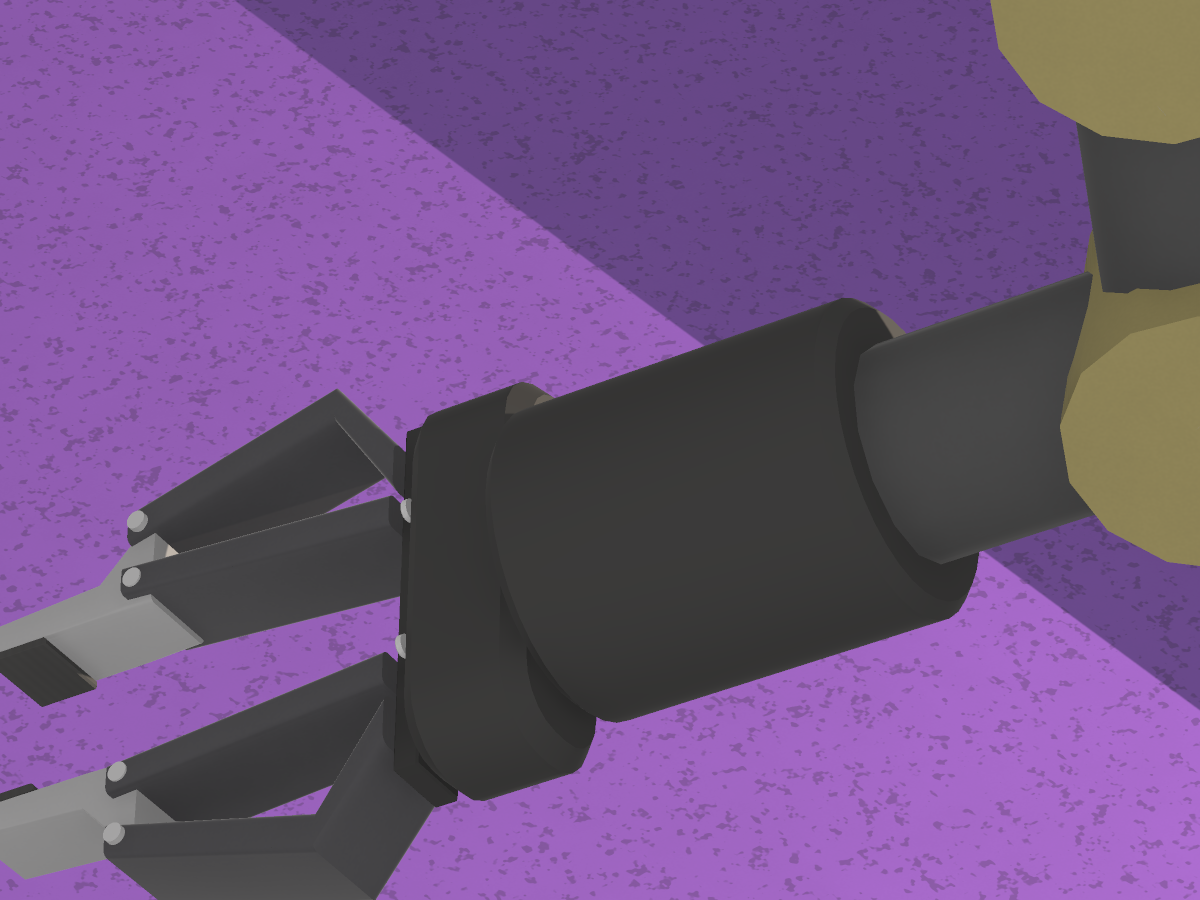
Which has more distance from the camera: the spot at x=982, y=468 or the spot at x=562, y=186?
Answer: Comparing the spot at x=562, y=186 with the spot at x=982, y=468, the object at greater depth is the spot at x=562, y=186.
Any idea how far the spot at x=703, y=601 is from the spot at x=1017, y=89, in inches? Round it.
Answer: The spot at x=703, y=601 and the spot at x=1017, y=89 sit about 37 inches from each other.
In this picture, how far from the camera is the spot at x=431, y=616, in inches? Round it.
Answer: The range from the camera to the spot at x=431, y=616 is 42 inches.
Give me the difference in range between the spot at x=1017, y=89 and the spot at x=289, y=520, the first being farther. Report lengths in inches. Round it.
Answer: The difference in camera distance, the spot at x=1017, y=89 minus the spot at x=289, y=520, is 31 inches.
